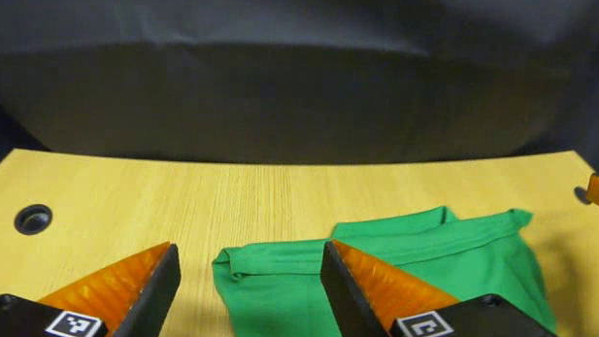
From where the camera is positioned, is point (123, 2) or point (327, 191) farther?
point (327, 191)

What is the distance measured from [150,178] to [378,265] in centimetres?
27.1

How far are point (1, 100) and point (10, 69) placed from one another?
0.060m

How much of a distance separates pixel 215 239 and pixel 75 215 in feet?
0.475

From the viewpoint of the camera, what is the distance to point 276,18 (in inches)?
10.07

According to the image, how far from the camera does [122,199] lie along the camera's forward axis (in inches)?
11.01

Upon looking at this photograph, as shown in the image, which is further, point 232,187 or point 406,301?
point 232,187

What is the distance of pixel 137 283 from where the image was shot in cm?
10.6

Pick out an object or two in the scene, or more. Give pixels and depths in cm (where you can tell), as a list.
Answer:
- green shirt [481, 271]
- wooden table [220, 199]: 30.8 cm

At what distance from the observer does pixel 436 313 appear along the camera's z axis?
0.086 metres

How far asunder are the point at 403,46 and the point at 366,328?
0.296 metres

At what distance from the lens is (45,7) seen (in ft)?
0.667

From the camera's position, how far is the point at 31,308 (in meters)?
0.063

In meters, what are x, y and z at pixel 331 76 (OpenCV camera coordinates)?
(0.035, -0.106, 0.304)

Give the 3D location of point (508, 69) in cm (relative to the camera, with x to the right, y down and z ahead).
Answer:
(28.6, -13.3, 32.8)

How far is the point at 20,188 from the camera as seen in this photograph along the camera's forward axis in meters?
0.253

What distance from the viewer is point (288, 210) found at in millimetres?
314

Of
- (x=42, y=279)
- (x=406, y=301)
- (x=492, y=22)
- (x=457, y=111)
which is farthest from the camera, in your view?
(x=457, y=111)
